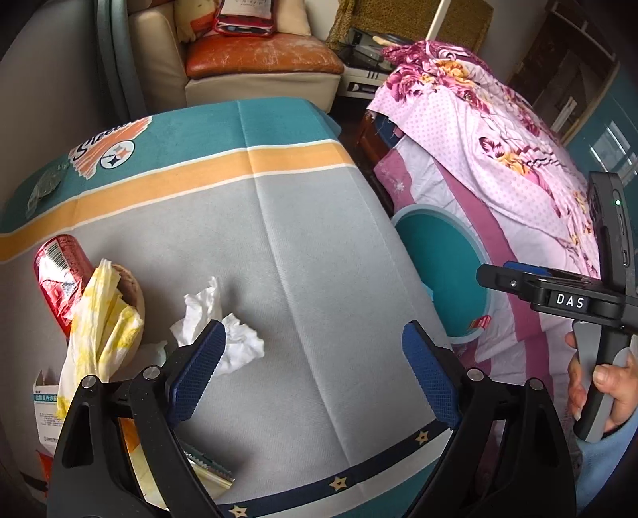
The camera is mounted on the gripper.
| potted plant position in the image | Can't see any potted plant |
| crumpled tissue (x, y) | (242, 343) |
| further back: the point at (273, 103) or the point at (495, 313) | The point at (495, 313) |
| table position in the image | (319, 239) |
